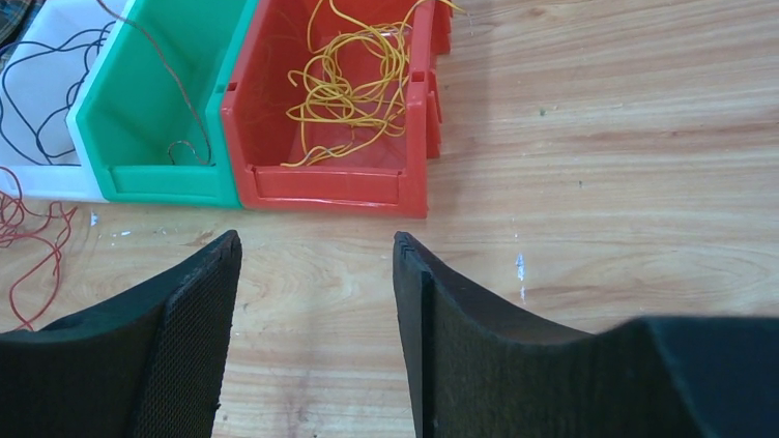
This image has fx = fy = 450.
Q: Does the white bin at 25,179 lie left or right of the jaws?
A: left
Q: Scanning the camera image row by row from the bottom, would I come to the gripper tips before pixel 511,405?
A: no
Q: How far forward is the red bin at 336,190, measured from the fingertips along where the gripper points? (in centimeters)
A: 8.8 cm
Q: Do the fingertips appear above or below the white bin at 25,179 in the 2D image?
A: below
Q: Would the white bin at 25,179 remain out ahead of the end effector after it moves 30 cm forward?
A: no
